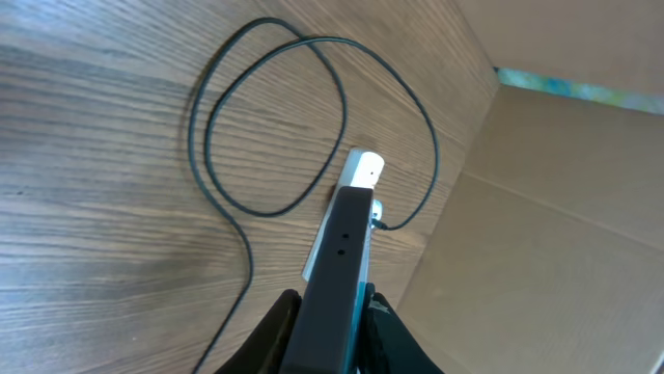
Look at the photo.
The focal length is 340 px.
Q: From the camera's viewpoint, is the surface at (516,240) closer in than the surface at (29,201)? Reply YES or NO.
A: NO
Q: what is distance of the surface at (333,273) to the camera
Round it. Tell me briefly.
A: Its depth is about 3 inches.
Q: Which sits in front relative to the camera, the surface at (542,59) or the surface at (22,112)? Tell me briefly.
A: The surface at (22,112).
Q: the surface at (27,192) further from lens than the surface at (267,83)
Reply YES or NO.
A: NO
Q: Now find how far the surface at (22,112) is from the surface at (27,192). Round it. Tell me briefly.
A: That's roughly 2 inches.
